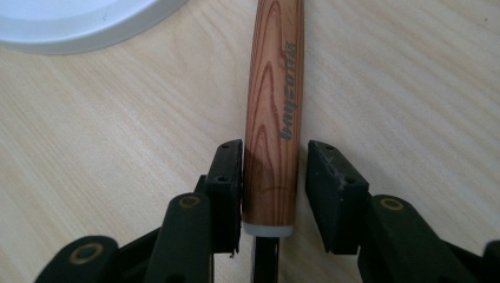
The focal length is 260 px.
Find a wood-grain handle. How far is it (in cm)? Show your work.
Pixel: (276, 67)
Edges: (246, 116), (299, 119)
Size in the image = sqrt((299 - 246)**2 + (119 - 116)**2) = 53 px
Actual size ~ 1.9 cm
Distance = focal length * actual size / size in the image = 260 * 1.9 / 53 = 9.3 cm
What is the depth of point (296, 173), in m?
0.089
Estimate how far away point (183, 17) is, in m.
0.126
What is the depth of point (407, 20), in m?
0.114
